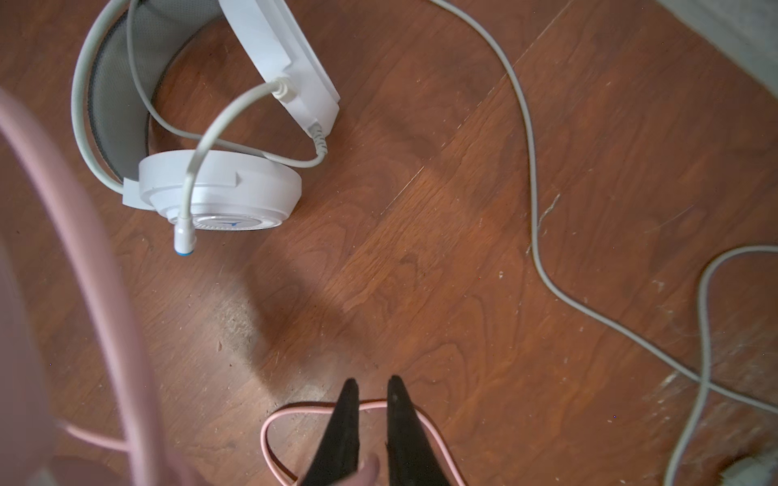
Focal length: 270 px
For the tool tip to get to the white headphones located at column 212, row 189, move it 8.7 centimetres to the left, 4.1 centimetres up and 8.6 centimetres forward.
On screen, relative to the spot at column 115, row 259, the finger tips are lower.
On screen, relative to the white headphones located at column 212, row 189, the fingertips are lower.
